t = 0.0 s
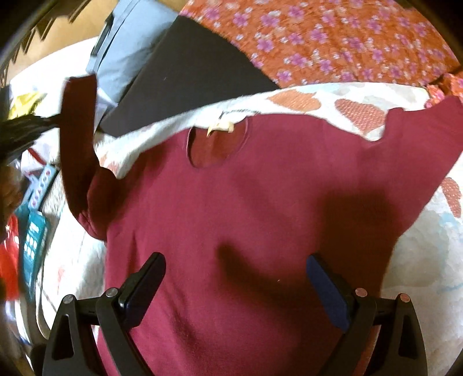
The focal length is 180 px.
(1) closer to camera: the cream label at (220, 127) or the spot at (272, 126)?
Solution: The spot at (272, 126)
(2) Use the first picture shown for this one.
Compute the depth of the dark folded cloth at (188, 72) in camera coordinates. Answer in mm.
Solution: 320 millimetres
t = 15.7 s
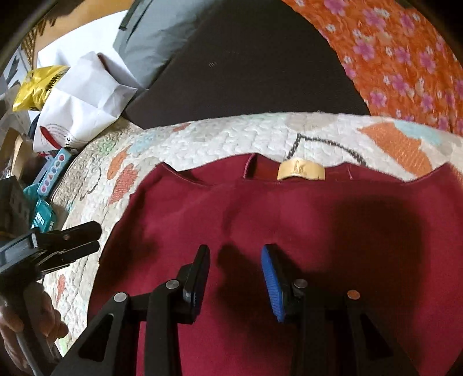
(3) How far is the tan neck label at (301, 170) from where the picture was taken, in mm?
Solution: 147 millimetres
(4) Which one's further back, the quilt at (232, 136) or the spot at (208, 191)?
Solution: The quilt at (232, 136)
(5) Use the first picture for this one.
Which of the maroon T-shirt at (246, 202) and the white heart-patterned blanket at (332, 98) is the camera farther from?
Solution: The white heart-patterned blanket
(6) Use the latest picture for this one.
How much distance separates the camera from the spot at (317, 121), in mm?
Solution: 207 millimetres
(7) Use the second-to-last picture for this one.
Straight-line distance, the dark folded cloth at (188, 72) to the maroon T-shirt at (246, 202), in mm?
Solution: 353 millimetres
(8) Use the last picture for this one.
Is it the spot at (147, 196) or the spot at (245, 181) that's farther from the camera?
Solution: The spot at (147, 196)
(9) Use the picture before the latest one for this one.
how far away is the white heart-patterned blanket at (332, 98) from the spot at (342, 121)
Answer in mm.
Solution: 76 millimetres
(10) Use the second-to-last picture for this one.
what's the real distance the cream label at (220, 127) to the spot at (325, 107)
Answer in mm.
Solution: 171 millimetres
